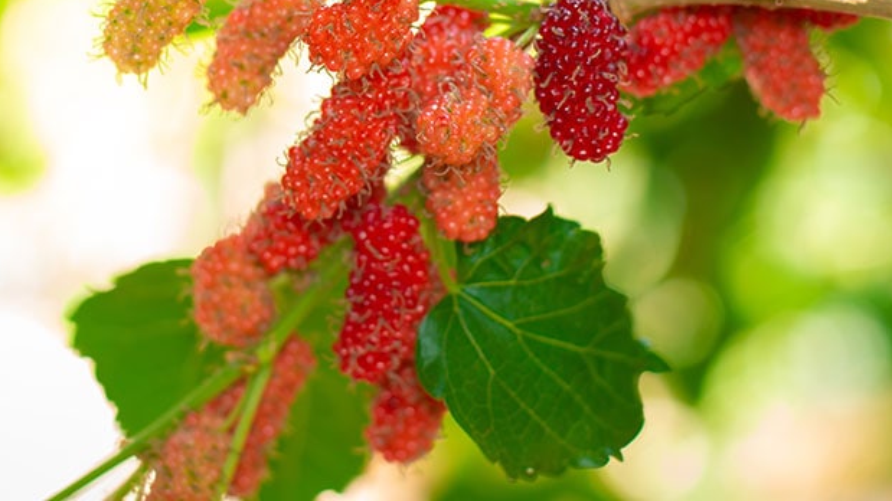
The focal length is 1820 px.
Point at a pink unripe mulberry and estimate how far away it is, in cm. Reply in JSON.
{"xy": [385, 294], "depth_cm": 26.4}
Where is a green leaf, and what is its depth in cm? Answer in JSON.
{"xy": [536, 349], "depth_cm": 27.2}
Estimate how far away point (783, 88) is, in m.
0.28
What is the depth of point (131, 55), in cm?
24.6
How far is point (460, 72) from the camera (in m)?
0.25
